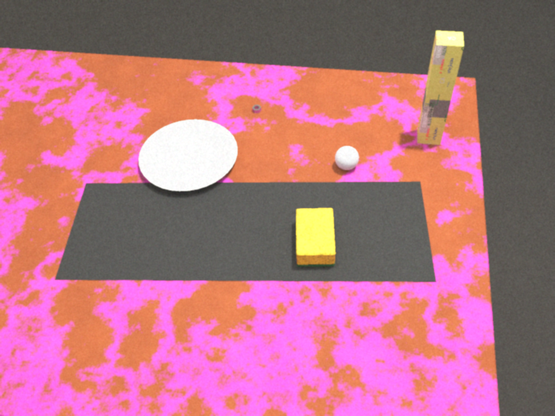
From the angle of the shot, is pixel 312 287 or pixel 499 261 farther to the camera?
pixel 499 261

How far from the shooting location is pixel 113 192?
1.05 m

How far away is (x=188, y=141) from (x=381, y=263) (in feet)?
1.47

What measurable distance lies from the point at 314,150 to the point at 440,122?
0.764 feet

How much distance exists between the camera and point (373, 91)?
1.20 metres

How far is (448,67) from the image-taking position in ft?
3.13

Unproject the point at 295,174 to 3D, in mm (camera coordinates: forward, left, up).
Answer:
(1062, -34, 61)

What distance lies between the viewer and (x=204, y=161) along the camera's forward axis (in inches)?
42.84

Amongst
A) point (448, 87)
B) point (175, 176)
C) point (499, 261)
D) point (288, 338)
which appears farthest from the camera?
point (499, 261)

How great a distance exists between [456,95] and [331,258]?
49.0cm

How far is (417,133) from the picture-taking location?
1100mm

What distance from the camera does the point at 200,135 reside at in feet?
3.70

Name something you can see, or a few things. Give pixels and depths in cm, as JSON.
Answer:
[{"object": "box", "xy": [440, 86], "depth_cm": 98.7}, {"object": "plate", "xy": [188, 154], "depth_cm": 110.0}, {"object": "ball", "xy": [347, 158], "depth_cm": 103.1}, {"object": "sponge", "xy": [315, 238], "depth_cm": 92.5}]

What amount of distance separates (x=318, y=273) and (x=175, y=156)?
14.61 inches

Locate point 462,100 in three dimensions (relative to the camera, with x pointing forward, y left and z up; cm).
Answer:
(116.7, -37.1, 21.6)

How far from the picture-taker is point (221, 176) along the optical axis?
1.04m

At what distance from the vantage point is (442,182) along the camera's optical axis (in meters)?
1.03

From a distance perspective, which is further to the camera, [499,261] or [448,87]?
[499,261]
